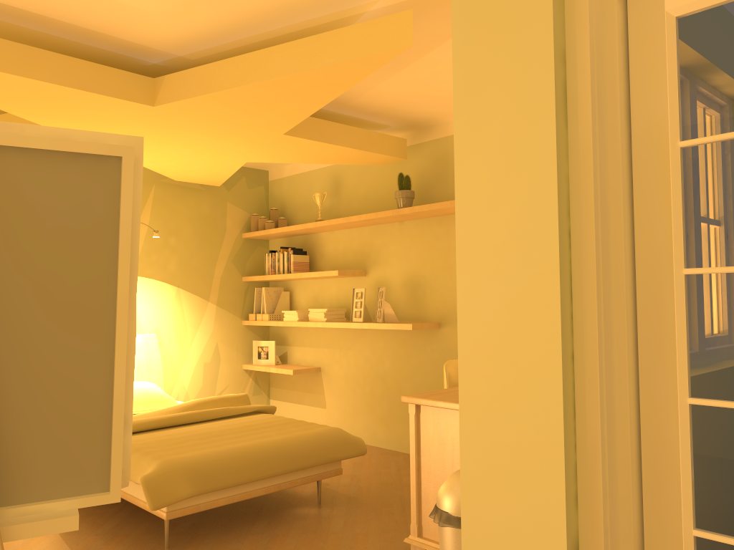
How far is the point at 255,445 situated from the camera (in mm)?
3160

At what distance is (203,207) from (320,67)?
308 centimetres

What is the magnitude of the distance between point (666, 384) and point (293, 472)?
7.06ft

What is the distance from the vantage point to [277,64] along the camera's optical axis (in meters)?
2.89

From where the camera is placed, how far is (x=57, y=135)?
1120 millimetres

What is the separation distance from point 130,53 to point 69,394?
2.51 m

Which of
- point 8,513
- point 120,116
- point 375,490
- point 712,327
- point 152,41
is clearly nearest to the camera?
point 8,513

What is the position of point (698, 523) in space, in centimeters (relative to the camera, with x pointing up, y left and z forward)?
(-63, -83, 160)

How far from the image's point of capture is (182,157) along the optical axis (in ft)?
14.6

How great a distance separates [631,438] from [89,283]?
1.37m

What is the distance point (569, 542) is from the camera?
1647 millimetres

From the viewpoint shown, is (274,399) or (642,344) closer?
(642,344)

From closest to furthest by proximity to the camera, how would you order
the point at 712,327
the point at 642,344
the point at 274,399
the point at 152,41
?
1. the point at 712,327
2. the point at 642,344
3. the point at 152,41
4. the point at 274,399

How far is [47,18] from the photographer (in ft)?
9.23

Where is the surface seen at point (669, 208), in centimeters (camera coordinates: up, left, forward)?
(17, -79, 165)

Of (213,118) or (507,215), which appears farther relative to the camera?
(213,118)

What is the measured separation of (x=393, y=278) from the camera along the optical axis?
4867 millimetres

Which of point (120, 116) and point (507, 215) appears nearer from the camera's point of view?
point (507, 215)

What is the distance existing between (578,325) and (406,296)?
3.08 m

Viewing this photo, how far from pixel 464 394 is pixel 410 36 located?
1482 millimetres

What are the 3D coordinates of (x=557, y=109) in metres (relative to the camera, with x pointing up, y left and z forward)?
(0.44, -0.51, 1.69)

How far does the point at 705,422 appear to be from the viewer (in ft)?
5.23

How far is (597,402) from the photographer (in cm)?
165
